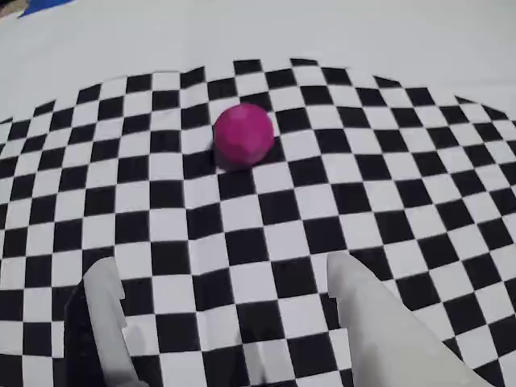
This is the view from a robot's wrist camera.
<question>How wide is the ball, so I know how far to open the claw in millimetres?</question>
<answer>Roughly 31 mm.</answer>
